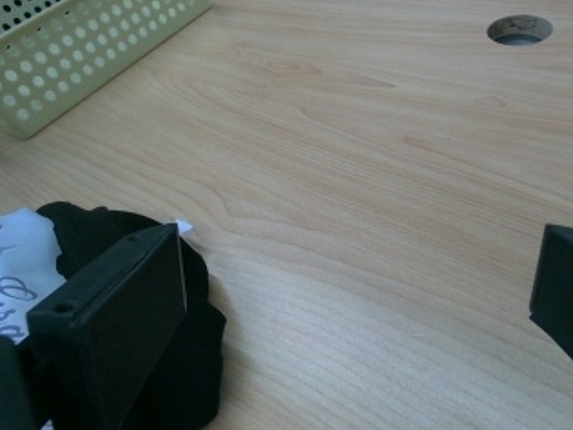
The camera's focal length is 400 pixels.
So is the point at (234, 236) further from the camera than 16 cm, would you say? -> Yes
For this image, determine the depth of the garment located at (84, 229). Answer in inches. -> ~8.5 in
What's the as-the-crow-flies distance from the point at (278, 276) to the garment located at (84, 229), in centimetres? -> ~10.5 cm
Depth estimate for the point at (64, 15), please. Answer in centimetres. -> ~38.1 cm
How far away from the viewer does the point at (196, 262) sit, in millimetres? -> ~219 mm
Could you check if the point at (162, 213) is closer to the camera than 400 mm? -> Yes
